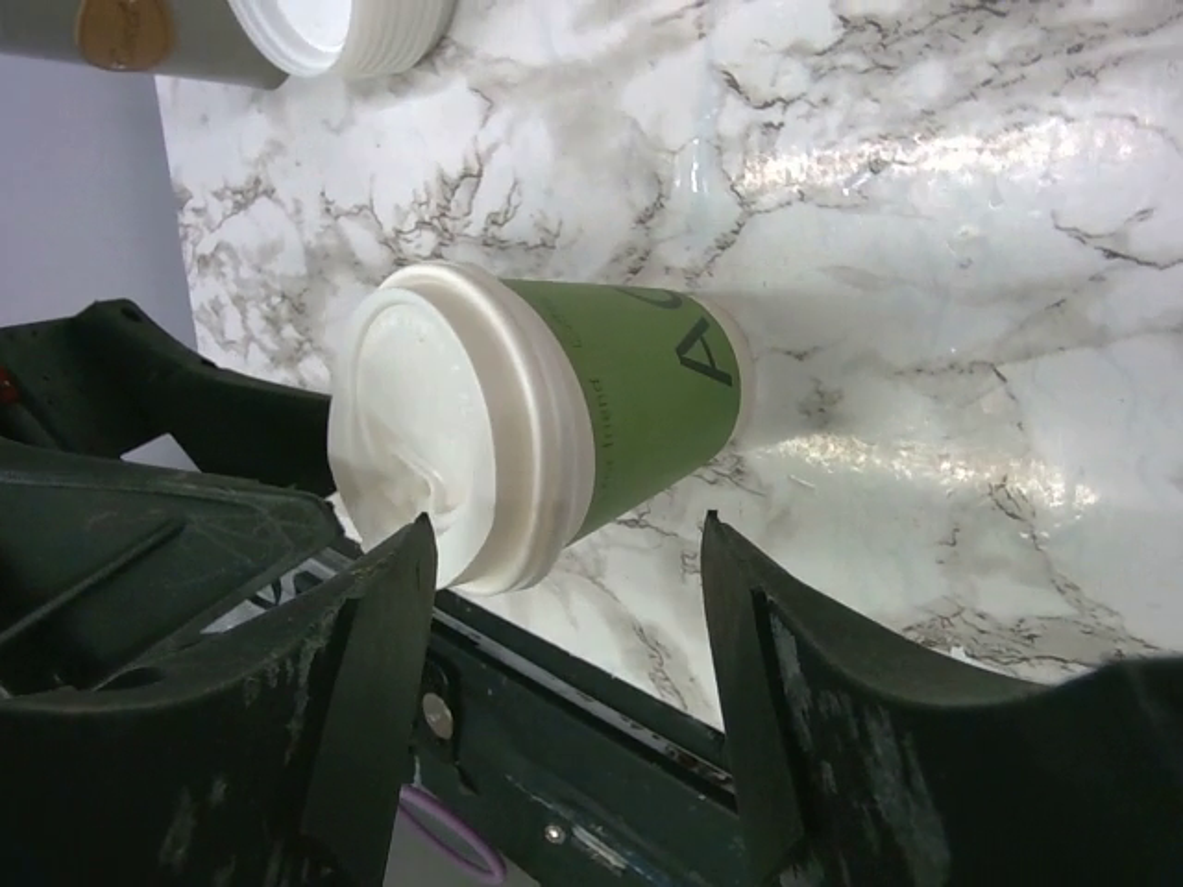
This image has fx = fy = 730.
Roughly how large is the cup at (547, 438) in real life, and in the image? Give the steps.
True span ≈ 11.7 cm
Opposite edges: (331, 411), (711, 459)
Span in the image = sqrt((711 - 331)^2 + (459 - 411)^2) = 383 px
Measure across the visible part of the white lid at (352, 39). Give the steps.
True span ≈ 8.4 cm
Opposite edges: (252, 39), (437, 39)
Span in the image = 437 - 252 = 185 px
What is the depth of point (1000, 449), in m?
0.201
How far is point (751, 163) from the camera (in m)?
0.234
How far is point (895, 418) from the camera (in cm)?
22.0
